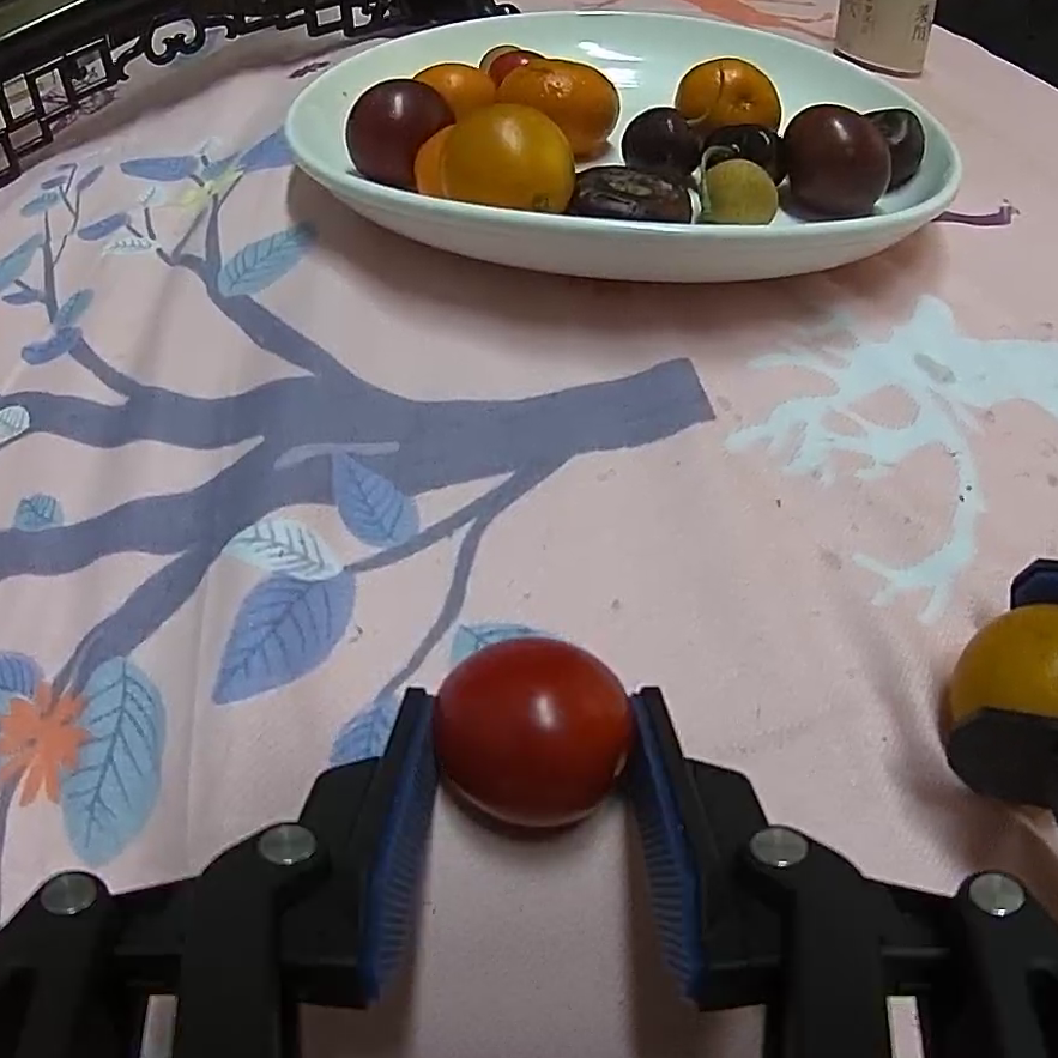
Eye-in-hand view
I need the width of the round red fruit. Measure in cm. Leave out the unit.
3.0
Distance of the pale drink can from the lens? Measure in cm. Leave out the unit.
34.0
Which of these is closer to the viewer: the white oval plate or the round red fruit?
round red fruit
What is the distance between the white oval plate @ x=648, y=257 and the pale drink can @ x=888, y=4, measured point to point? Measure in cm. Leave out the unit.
36.7
